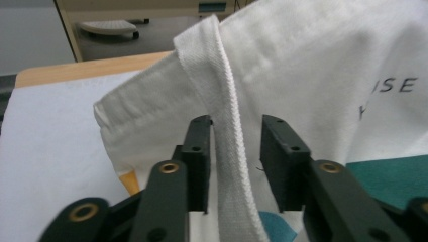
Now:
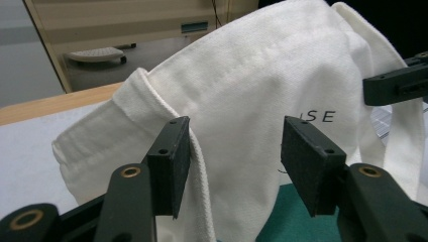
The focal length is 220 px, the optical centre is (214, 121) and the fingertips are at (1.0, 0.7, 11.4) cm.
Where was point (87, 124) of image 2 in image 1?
[142, 80]
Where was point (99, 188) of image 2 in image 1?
[143, 153]
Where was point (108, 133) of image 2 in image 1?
[164, 91]
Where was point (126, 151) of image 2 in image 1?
[180, 113]
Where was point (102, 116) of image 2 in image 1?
[161, 71]
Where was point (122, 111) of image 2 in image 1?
[183, 66]
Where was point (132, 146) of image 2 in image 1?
[187, 108]
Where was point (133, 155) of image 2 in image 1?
[186, 118]
